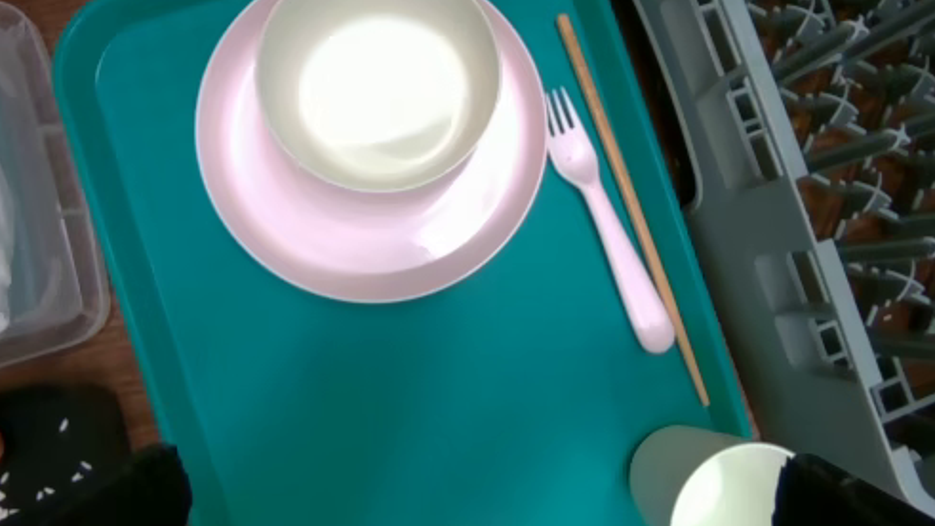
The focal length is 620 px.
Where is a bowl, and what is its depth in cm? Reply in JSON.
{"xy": [377, 50], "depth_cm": 34.0}
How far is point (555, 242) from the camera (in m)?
0.35
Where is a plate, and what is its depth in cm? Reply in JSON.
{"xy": [360, 246], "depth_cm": 34.0}
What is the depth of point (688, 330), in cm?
35.5
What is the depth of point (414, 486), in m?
0.34
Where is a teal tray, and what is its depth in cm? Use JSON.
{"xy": [408, 435], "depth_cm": 34.3}
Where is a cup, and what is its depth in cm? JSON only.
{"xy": [703, 473], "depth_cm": 27.2}
